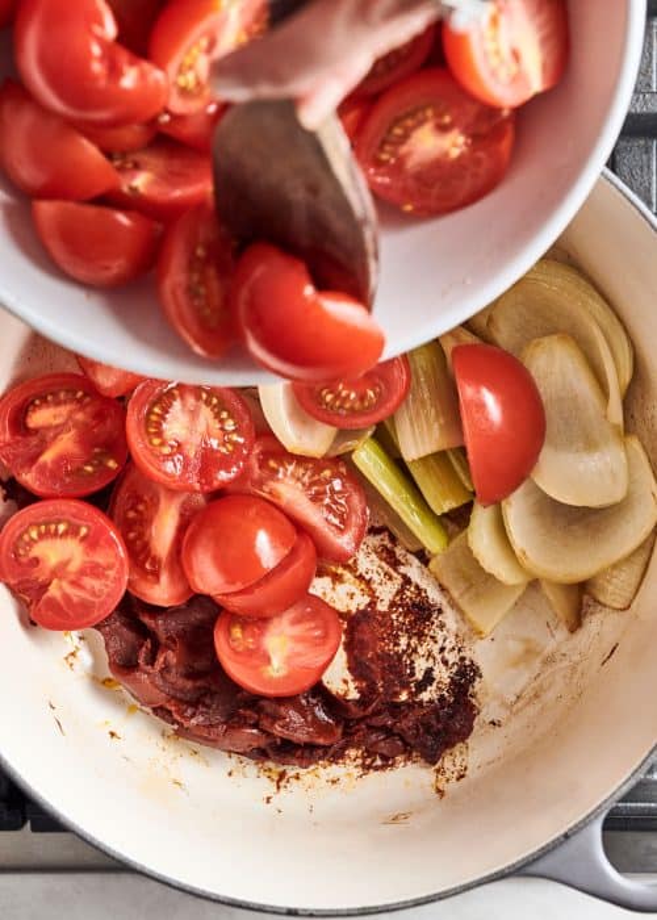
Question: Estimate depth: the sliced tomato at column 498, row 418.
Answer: 629 mm

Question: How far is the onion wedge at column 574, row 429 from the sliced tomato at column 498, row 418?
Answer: 37 mm

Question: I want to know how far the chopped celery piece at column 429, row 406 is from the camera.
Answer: 654 mm

